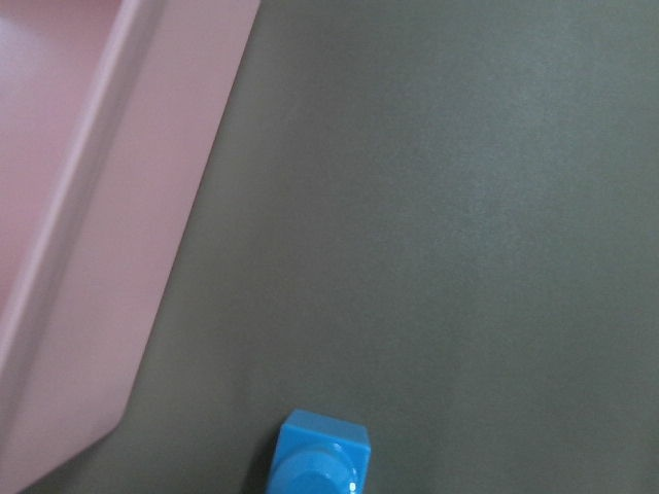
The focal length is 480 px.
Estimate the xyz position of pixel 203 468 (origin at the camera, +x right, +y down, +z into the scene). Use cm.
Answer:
(-5.3, 9.3, 19.8)

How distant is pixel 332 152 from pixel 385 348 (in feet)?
0.303

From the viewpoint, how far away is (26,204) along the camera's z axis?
0.719 ft

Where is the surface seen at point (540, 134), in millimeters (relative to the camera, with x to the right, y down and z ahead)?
(97, -52, 222)

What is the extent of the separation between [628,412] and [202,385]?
180 millimetres

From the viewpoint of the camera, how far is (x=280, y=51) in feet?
0.763

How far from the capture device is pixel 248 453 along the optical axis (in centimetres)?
19.9

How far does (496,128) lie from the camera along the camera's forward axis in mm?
223

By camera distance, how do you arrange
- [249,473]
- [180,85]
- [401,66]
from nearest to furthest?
1. [180,85]
2. [249,473]
3. [401,66]

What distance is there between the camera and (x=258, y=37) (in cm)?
23.4

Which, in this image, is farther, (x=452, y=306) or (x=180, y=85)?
(x=452, y=306)

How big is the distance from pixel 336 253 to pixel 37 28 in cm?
18.8

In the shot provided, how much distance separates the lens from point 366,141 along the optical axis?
8.78 inches

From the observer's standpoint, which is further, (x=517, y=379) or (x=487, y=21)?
(x=487, y=21)

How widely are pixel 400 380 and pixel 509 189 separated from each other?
99mm

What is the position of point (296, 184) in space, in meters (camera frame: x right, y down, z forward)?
(-0.016, -0.028, 0.220)

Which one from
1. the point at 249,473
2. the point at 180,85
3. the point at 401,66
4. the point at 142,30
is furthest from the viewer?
the point at 401,66

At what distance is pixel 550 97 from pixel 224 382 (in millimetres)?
198

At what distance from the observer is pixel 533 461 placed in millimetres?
196

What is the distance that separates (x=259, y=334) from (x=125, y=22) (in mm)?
131

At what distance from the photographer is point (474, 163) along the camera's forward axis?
0.722 ft

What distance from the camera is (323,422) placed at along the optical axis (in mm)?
188

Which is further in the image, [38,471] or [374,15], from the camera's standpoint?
[374,15]
